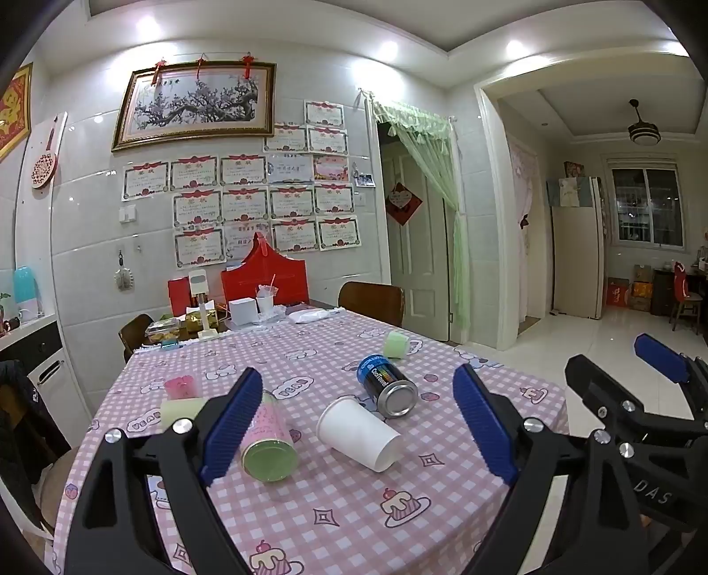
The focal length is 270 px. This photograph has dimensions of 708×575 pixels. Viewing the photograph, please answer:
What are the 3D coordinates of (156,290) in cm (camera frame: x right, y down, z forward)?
(-100.8, -2.7, 111.9)

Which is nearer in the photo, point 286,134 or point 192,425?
point 192,425

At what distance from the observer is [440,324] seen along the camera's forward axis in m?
2.509

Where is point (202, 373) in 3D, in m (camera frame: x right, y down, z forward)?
(-0.366, 0.183, 0.561)

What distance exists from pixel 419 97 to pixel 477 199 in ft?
3.379

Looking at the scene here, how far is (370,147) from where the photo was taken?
1667mm

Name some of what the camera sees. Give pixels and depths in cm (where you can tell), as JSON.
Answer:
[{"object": "red stand", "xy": [266, 279]}, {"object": "white paper cup", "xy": [359, 432], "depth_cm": 28.0}, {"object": "pale cup", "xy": [182, 412]}, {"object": "pink checked tablecloth", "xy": [336, 509], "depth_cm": 21.7}, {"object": "blue can", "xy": [387, 386], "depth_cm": 36.4}, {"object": "green cup", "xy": [397, 344], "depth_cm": 57.1}]

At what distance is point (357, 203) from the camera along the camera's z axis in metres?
1.669

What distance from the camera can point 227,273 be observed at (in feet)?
3.802

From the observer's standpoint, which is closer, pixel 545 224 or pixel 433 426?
pixel 433 426

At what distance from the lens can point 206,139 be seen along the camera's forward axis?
44.77 inches

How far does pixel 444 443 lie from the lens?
30.5cm

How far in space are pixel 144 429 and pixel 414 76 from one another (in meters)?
2.757

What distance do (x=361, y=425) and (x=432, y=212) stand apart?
7.661 feet

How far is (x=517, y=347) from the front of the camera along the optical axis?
214.4 cm

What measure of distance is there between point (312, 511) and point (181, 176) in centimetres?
149.8

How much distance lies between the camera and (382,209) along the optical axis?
1.776 m
